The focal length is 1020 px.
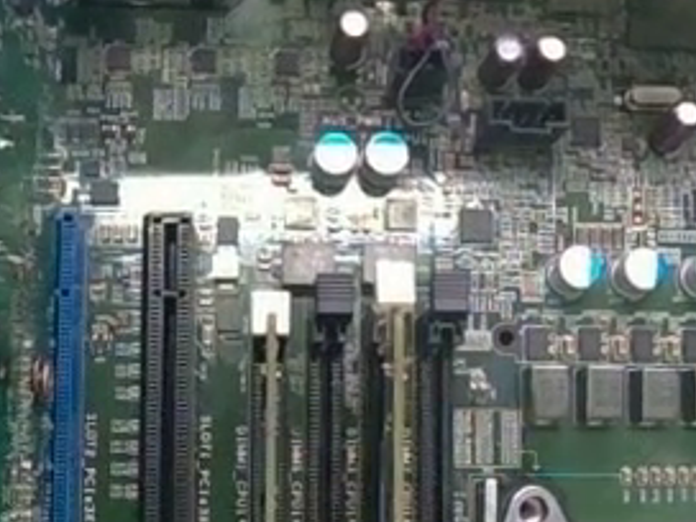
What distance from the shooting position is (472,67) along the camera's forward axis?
200 mm

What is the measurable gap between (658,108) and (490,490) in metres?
0.081

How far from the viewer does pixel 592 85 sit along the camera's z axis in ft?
0.668

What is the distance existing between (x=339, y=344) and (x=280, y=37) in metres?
0.061

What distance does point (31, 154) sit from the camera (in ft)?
0.508

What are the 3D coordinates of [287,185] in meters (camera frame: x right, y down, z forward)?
(-0.011, -0.014, 0.194)

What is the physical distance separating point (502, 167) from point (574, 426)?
5.1cm

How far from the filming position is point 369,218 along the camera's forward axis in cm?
19.4

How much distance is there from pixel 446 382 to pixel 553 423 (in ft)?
0.074

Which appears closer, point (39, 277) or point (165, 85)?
point (39, 277)

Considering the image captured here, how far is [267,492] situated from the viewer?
0.178 m

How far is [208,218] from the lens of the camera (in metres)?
0.191

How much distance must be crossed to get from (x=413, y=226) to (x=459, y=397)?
0.033m

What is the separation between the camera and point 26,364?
150 mm

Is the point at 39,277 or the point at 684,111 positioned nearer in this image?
the point at 39,277

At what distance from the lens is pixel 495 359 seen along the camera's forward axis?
0.191 m

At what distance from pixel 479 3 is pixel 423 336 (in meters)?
0.066

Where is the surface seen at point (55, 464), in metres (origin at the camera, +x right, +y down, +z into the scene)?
(-0.051, 0.035, 0.172)

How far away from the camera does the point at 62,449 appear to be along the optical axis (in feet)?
0.573

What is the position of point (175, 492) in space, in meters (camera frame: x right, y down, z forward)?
(-0.031, 0.041, 0.178)

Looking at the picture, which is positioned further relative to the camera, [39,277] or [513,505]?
[513,505]
